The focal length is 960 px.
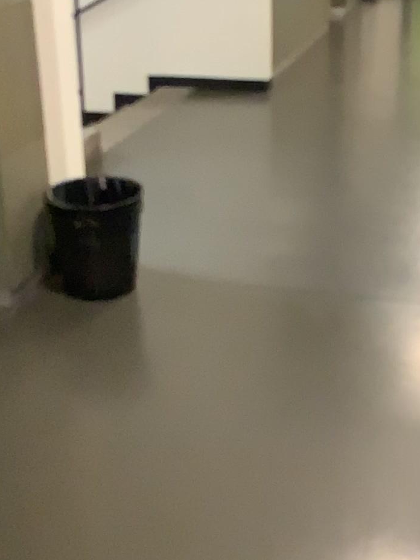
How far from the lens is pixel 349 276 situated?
150 inches

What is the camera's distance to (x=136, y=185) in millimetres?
4240

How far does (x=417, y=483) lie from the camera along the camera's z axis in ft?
8.30

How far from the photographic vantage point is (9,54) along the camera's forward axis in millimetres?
3418

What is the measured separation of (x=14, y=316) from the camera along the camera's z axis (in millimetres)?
3569

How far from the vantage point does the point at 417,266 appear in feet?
12.6

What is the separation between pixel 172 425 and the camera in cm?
285

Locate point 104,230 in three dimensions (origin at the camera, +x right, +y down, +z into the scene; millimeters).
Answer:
(-388, -184, 3558)

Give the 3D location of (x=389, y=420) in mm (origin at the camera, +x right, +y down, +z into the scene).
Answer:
(529, 412, 2823)

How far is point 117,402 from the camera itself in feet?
9.76

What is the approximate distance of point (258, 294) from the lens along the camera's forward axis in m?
3.69
